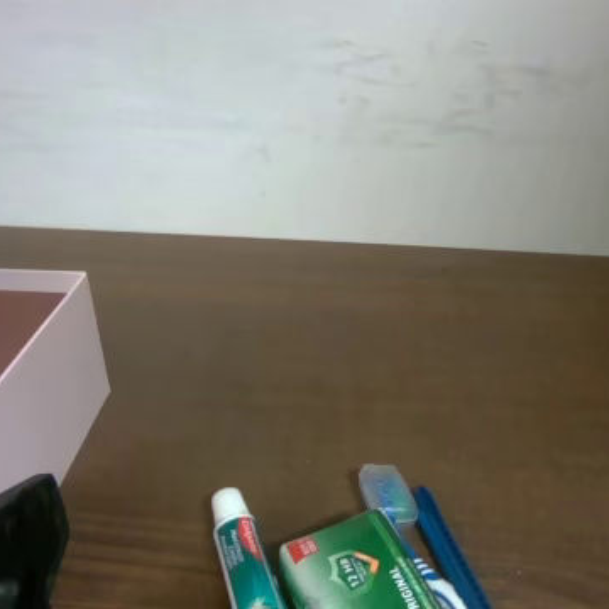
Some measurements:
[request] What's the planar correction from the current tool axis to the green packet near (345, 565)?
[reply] It's 0.7cm right and 13.4cm down.
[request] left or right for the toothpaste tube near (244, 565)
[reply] Left, no doubt.
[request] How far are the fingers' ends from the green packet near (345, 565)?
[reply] Close to 16.6cm.
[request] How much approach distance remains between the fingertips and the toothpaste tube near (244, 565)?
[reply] Approximately 10.4cm.
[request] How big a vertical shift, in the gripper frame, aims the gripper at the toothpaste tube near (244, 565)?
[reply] Moving 14.1cm down aligns it.
